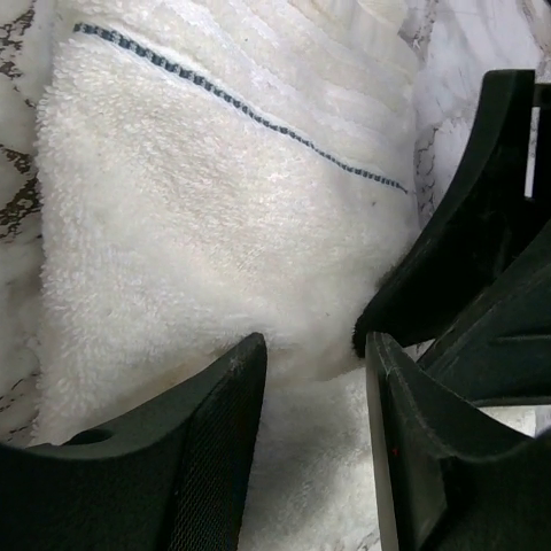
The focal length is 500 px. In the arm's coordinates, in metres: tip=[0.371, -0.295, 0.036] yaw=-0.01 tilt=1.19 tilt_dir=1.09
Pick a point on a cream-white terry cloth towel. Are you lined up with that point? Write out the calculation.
Cream-white terry cloth towel: pixel (226, 111)
Where the gripper would land if lowered vertically: (283, 342)
Offset right in the picture ≈ -0.027 m
Offset up in the picture ≈ 0.066 m
Picture right, in the arm's axes = (cos(yaw), sin(yaw)) = (cos(-0.01), sin(-0.01)) = (1.000, -0.010)
Picture up, in the arm's axes = (-sin(yaw), cos(yaw)) = (0.010, 1.000)
Move = offset right × picture right + offset up × picture up = -0.027 × (1.000, -0.010) + 0.066 × (0.010, 1.000) = (-0.026, 0.066) m
Target = tip + move = (0.371, -0.295) + (-0.026, 0.066) = (0.345, -0.229) m
Length of the move = √((-0.026)² + 0.066²) = 0.071 m
Lined up (within 0.02 m)? 0.071 ≥ 0.02, so no
